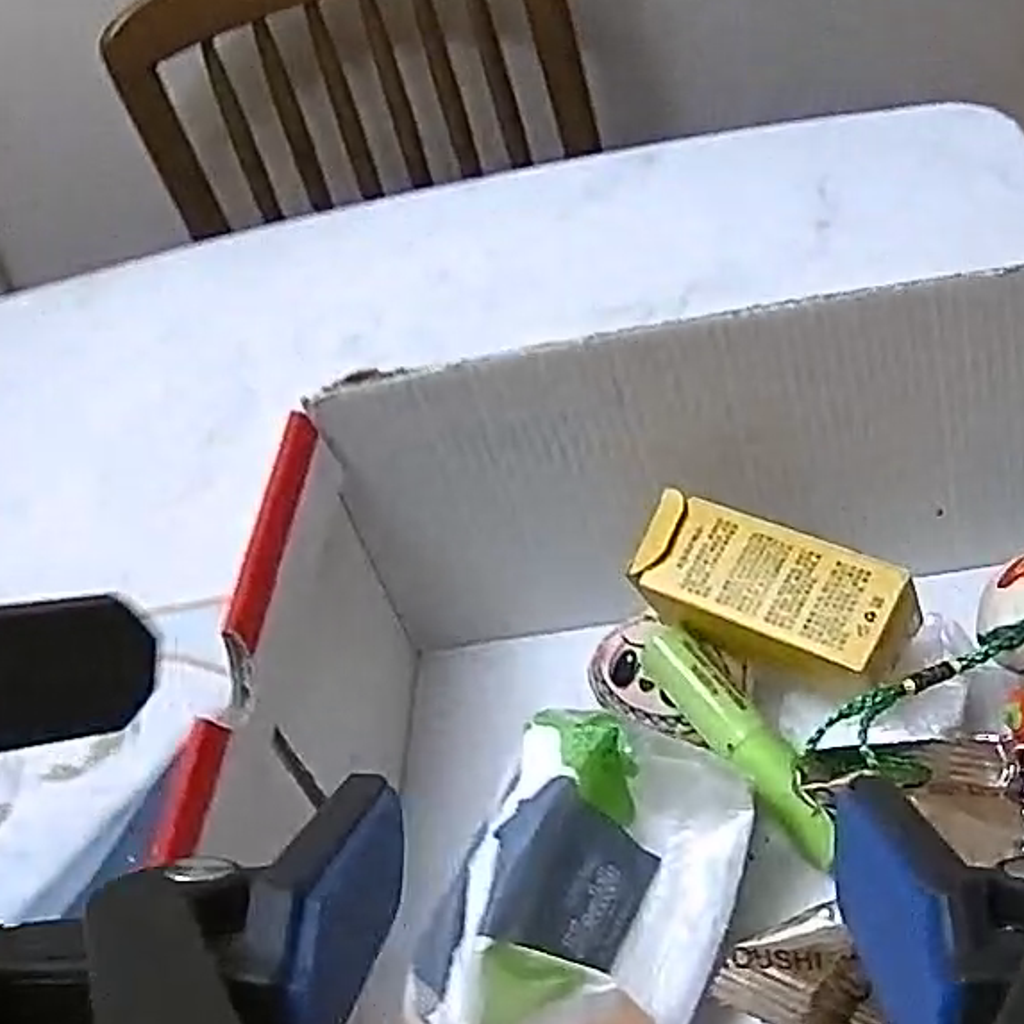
the yellow carton at (787, 595) real-world length - 7.7 cm
the yellow carton at (787, 595) width estimate - 3.6 cm
measured depth of the yellow carton at (787, 595) - 35.1 cm
